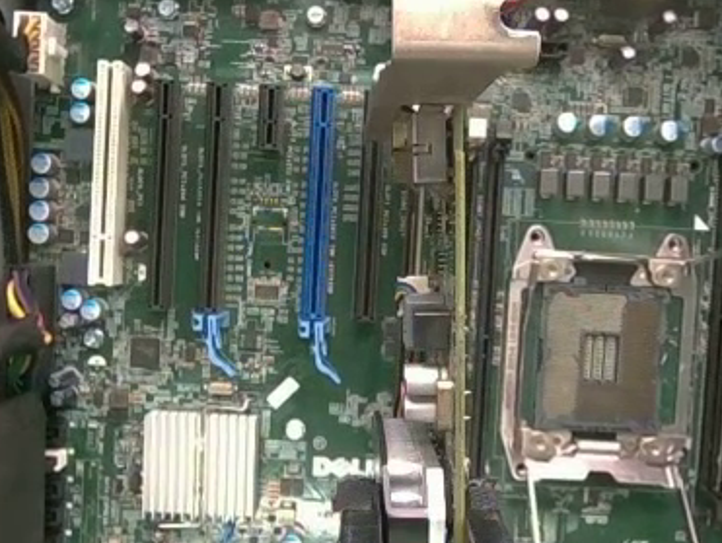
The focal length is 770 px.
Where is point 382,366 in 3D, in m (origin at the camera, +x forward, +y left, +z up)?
(0.307, -0.009, -0.038)

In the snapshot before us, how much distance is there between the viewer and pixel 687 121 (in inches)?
12.01

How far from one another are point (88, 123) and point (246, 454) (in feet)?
0.474

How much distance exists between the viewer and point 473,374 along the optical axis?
306mm

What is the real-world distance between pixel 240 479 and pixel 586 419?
140 millimetres

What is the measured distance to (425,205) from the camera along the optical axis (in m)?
0.297

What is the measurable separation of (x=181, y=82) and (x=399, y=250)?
109mm

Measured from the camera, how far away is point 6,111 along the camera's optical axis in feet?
0.928

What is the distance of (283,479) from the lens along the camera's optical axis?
30.8 centimetres

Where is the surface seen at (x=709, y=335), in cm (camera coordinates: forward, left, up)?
(30.8, -14.2, -2.6)

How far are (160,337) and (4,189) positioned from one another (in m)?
0.081

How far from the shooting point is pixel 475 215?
0.997 ft

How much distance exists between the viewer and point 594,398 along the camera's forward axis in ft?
1.006

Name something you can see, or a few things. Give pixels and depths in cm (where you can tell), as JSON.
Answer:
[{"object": "motherboard", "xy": [240, 244], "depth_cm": 30.6}, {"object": "gpu", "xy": [425, 378]}]

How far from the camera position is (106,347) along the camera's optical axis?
0.306 metres
